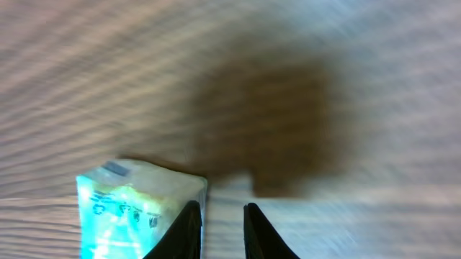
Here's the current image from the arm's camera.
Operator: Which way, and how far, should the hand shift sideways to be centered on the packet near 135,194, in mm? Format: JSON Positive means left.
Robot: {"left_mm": 38}
